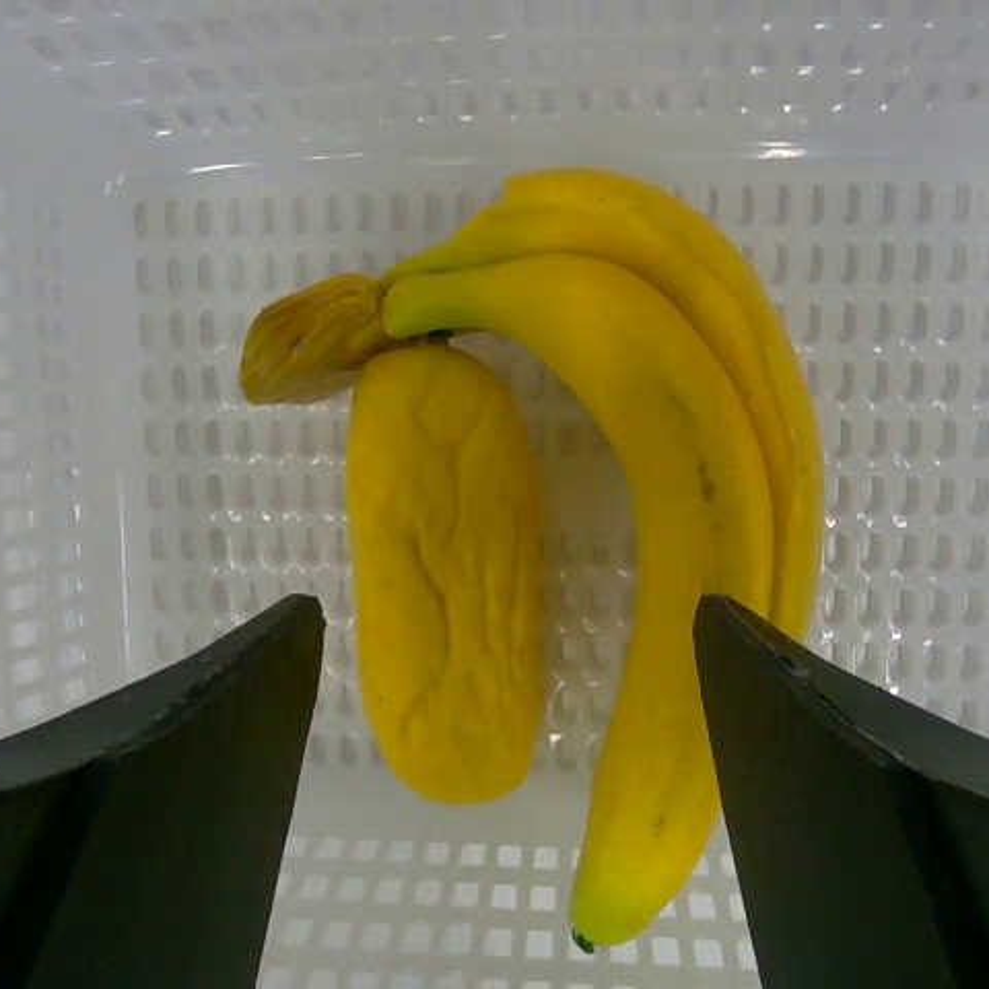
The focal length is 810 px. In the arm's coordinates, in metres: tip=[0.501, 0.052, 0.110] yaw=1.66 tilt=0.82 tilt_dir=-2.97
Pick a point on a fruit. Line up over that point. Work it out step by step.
Fruit: at (441, 489)
Where the gripper would land: (524, 578)
Error right in the picture ≈ -0.018 m
Error up in the picture ≈ 0.021 m
Picture right, in the arm's axes = (cos(yaw), sin(yaw)) = (cos(1.66), sin(1.66)) = (-0.089, 0.996)
Picture up, in the arm's axes = (-sin(yaw), cos(yaw)) = (-0.996, -0.089)
Move = error right × picture right + error up × picture up = -0.018 × (-0.089, 0.996) + 0.021 × (-0.996, -0.089) = (-0.019, -0.020) m
Target = tip + move = (0.501, 0.052) + (-0.019, -0.020) = (0.482, 0.032) m
Distance to move = √((-0.019)² + (-0.020)²) = 0.028 m
Already lined up (within 0.02 m)? 0.028 ≥ 0.02, so no
